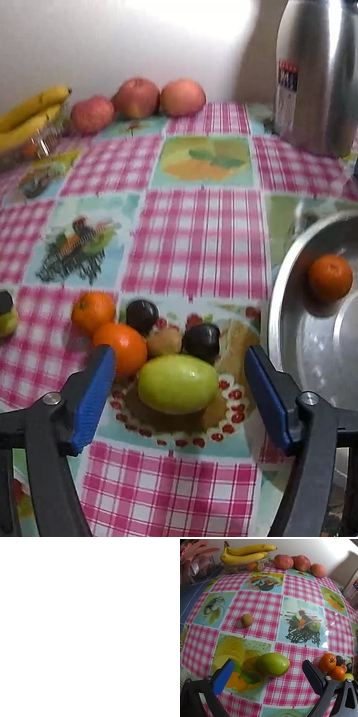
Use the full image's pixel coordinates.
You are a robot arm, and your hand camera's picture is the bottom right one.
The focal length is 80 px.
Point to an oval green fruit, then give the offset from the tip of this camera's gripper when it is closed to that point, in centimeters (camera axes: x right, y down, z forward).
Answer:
(273,664), offset (0.8, 0.5, -1.7)

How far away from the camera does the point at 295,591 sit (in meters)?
0.21

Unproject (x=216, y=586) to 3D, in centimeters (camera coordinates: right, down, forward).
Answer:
(-18.1, -15.0, 22.9)

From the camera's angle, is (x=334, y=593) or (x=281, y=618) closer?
(x=281, y=618)

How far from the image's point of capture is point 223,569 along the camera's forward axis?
297 mm

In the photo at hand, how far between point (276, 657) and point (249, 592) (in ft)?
0.58

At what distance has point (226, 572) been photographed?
0.26 m

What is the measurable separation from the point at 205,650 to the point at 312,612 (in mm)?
270

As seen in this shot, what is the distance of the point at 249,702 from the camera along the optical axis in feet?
0.35

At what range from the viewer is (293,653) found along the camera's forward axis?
149mm

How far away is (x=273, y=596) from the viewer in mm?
204

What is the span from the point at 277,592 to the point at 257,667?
18.3cm

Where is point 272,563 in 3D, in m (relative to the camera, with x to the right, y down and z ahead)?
(0.019, -0.297, 0.303)

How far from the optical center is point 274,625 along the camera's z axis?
0.17m

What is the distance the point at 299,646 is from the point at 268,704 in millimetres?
130

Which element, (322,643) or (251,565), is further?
(251,565)

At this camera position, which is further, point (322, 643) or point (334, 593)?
point (334, 593)

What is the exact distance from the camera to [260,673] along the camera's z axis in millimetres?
133
